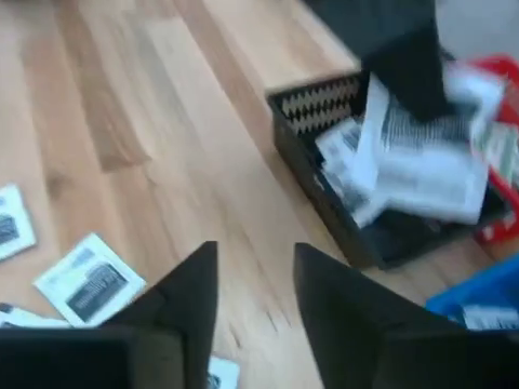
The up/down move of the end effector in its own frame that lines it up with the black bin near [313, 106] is 2.3 cm up.
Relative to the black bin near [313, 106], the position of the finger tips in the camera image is lower.
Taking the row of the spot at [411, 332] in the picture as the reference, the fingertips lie above it.
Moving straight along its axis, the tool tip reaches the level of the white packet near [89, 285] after 10.3 cm.
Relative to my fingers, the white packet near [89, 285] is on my left.
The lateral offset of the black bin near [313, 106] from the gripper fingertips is 6.3 cm to the right.
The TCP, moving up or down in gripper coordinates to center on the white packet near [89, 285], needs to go 8.4 cm down.
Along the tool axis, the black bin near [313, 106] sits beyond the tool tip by 20.6 cm.
